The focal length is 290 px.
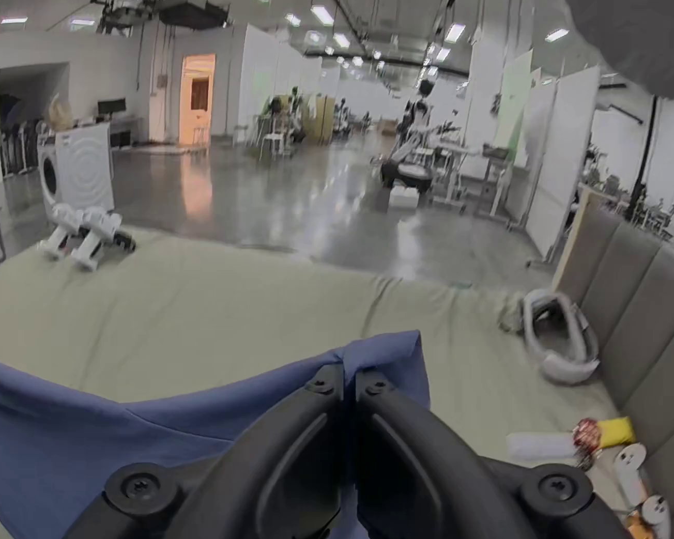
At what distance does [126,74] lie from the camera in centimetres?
491.1

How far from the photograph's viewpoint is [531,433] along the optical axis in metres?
0.415

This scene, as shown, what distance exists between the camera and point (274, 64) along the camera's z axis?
5971mm

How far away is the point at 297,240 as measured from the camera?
2.256 meters

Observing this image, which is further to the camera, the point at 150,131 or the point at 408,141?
the point at 150,131

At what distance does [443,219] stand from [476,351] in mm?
2722

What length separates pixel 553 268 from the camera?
2198 mm

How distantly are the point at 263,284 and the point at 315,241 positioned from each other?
59.21 inches

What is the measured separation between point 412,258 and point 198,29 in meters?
7.702

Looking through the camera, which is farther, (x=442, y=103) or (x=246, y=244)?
(x=442, y=103)

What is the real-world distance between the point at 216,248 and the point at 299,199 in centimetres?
231.2

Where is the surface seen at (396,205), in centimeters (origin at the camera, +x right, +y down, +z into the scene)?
(69.2, -74.0, 330.9)

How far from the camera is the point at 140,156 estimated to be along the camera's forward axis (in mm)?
4852

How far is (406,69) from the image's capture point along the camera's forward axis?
5.685m

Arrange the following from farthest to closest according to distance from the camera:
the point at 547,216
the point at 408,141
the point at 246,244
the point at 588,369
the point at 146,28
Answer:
the point at 146,28, the point at 408,141, the point at 547,216, the point at 246,244, the point at 588,369

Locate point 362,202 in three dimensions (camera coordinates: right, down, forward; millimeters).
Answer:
(289, -776, 3334)

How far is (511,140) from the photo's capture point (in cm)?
291.0

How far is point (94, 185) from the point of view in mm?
2014

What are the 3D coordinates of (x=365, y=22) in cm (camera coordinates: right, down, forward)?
(65.2, -616.9, 563.4)

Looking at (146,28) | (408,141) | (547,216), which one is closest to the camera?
(547,216)

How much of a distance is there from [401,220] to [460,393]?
256.3 centimetres

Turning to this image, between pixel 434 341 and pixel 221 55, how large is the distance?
25.775 feet

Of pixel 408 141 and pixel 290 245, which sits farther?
pixel 408 141
